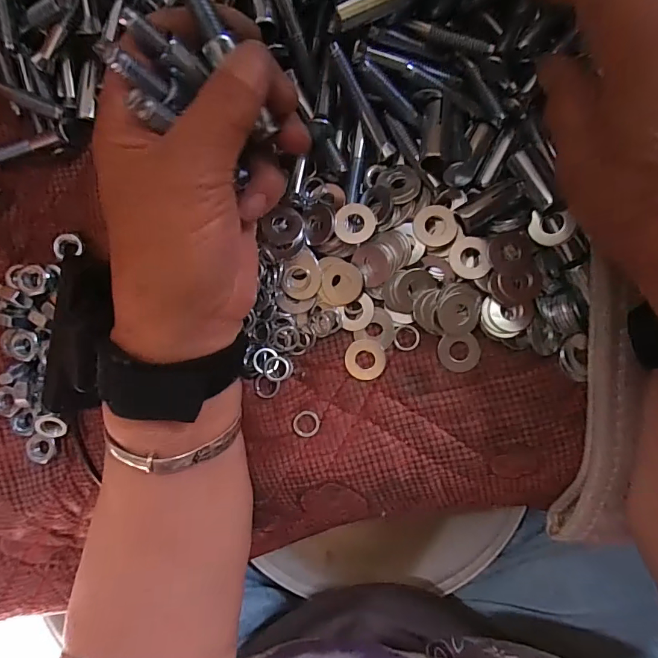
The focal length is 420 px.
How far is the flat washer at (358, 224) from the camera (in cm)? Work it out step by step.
Edge pixels: (334, 223), (377, 223)
Actual span: about 2.2 cm
Apparent span = 377 - 334 = 43 px
Depth = focal length * actual span / apparent span = 420 * 2.2 / 43 = 21.5 cm
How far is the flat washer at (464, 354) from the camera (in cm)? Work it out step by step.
Edge pixels: (437, 352), (481, 352)
Actual span: about 2.3 cm
Apparent span = 481 - 437 = 44 px
Depth = focal length * actual span / apparent span = 420 * 2.3 / 44 = 22.0 cm
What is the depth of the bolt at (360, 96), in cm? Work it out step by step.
Edge pixels: (329, 44), (389, 158)
Actual span: about 6.5 cm
Apparent span = sqrt((389 - 329)^2 + (158 - 44)^2) = 129 px
Depth = focal length * actual span / apparent span = 420 * 6.5 / 129 = 21.2 cm
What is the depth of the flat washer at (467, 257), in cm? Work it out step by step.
Edge pixels: (469, 236), (469, 279)
Actual span: about 2.2 cm
Apparent span = 279 - 236 = 43 px
Depth = focal length * actual span / apparent span = 420 * 2.2 / 43 = 21.5 cm
